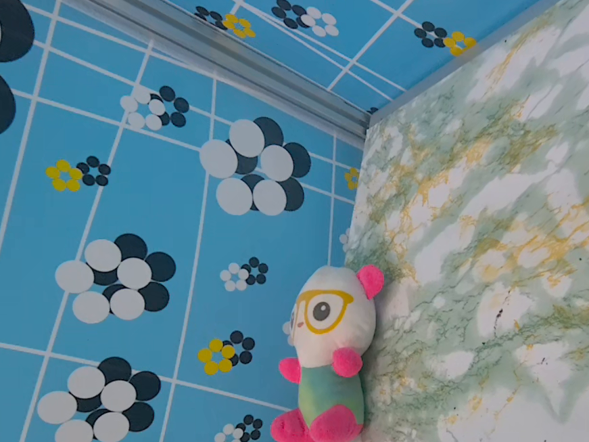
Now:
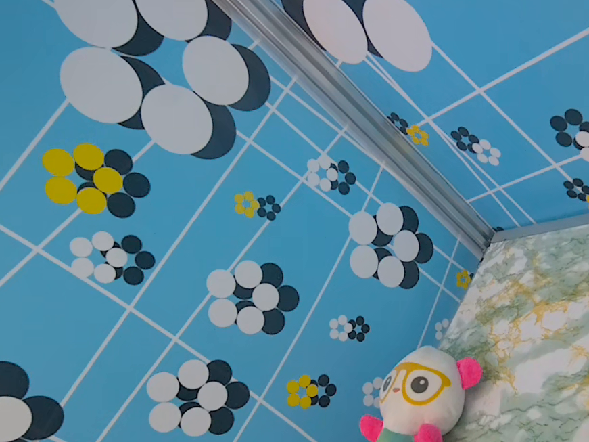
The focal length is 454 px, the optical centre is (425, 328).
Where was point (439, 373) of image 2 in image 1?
[338, 292]
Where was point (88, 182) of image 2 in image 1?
out of view
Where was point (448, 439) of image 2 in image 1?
[370, 354]
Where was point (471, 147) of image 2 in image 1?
[301, 22]
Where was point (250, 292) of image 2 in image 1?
[114, 274]
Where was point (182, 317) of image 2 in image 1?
[46, 328]
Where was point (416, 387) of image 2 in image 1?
[319, 315]
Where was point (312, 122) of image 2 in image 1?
[105, 50]
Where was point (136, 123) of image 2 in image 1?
out of view
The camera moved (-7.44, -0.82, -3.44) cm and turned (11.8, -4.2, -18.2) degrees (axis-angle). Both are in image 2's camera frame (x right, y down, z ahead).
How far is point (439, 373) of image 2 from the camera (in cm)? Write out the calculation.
In image 1: (338, 292)
Lens distortion: small
Without the rotation = (338, 292) rotated by (-11.8, 4.2, 18.2) degrees = (372, 364)
Shift in x = 372 - 439 = -67 px
Pixels from centre = 372 - 425 = -53 px
Depth = (focal length * move right - pixels from centre * move ahead) / shift = (454 * (-7.44) - (-53) * (-3.44)) / (-67) = (-3377.76 - 182.32) / (-67) = -3560.08 / (-67) = 53.1 cm
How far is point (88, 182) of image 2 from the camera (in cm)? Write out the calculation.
In image 1: out of view, so can't triangulate
Depth by eye ≈ 51.6 cm
